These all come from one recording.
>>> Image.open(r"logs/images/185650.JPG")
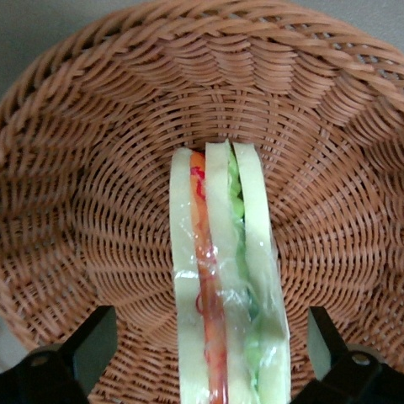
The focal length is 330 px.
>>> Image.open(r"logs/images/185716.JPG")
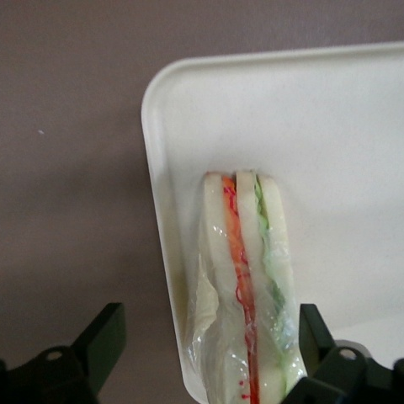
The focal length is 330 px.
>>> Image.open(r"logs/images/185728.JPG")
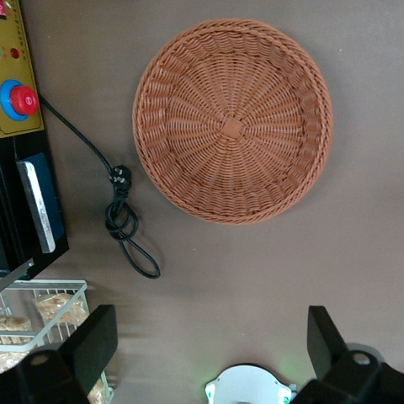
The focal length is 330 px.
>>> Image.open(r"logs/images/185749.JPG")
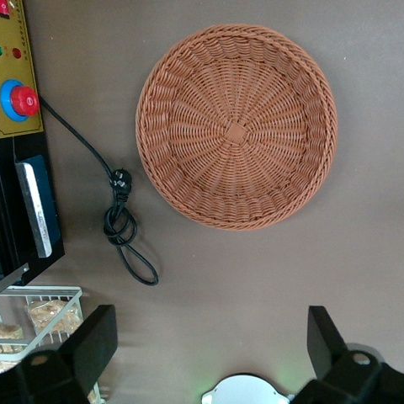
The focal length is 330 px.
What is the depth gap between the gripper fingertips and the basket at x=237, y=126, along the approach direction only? In the gripper's forward direction, the gap from the tips to the basket at x=237, y=126 measures 366 mm.
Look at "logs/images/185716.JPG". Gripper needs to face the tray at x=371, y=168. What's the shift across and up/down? To line the gripper up with the tray at x=371, y=168, it should move 104 mm to the right and 67 mm up.
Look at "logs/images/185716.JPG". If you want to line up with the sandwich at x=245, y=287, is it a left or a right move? With respect to the fingers, the sandwich at x=245, y=287 is located on the right.
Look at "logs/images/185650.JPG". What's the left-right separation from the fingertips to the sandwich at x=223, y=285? To be in line with the sandwich at x=223, y=285, the fingertips should slide 5 mm to the right.
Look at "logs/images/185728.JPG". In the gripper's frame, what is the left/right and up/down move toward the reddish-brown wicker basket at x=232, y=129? To face the reddish-brown wicker basket at x=232, y=129 head-on, the hand should translate 5 mm to the right and 112 mm up.
